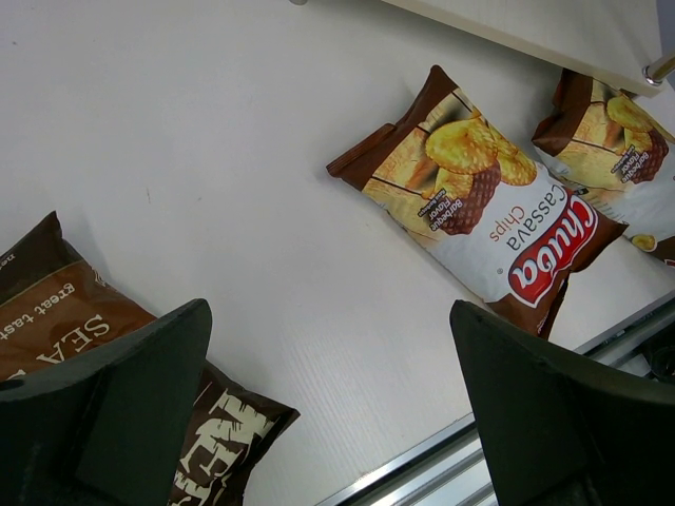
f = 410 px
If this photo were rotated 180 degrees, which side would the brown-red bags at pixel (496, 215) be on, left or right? left
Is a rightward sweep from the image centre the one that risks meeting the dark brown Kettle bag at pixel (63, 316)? no
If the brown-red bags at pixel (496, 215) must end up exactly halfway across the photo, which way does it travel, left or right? left
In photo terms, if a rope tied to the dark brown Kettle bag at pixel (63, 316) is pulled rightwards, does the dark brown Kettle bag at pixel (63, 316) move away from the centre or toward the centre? toward the centre
